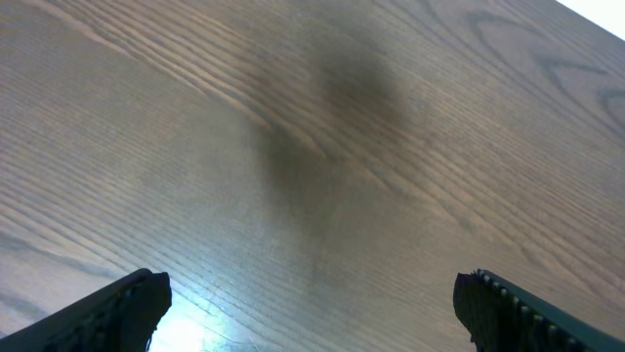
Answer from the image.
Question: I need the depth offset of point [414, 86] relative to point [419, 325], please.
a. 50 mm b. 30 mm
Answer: a

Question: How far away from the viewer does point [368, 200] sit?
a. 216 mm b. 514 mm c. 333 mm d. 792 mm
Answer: c

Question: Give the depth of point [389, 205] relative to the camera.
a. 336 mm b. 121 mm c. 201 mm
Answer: a

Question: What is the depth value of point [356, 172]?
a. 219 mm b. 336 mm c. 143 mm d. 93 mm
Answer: b

